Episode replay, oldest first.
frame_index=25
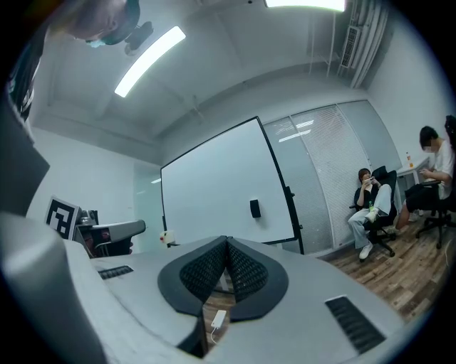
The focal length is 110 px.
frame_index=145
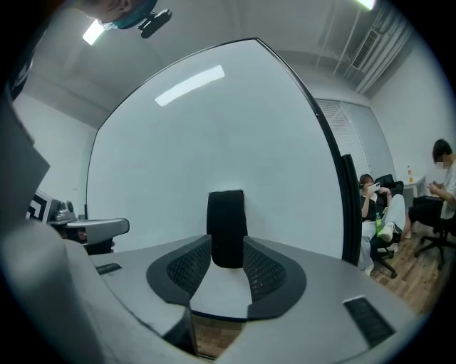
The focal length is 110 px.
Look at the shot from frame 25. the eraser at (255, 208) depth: 628 millimeters
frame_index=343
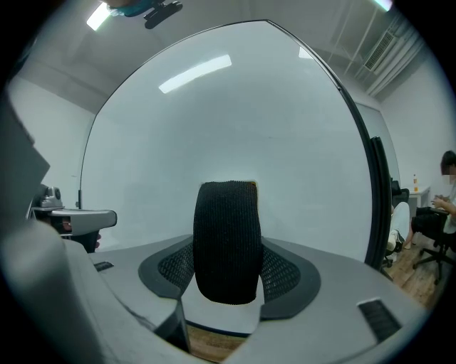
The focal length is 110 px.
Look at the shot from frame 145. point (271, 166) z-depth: 164 millimeters
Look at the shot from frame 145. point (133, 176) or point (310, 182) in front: Point (310, 182)
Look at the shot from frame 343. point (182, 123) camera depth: 887 millimeters
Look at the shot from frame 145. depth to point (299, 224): 143 millimeters
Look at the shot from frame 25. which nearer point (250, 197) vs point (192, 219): Point (250, 197)
